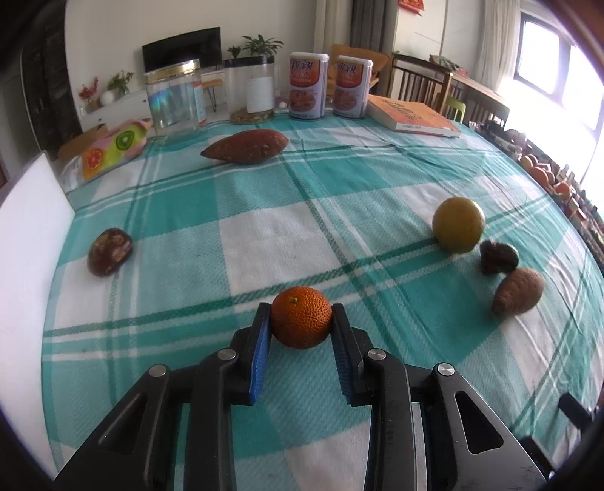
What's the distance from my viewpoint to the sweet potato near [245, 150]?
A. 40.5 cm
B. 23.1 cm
B
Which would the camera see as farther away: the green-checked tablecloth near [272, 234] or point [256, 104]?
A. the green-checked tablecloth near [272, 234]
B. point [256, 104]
B
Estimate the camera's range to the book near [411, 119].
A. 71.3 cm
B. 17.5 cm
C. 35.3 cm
C
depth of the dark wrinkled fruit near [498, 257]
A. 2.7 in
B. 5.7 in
B
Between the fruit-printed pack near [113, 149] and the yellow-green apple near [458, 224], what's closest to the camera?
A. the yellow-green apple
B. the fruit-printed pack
A
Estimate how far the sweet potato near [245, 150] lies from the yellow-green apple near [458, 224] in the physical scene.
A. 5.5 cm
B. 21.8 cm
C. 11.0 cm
B
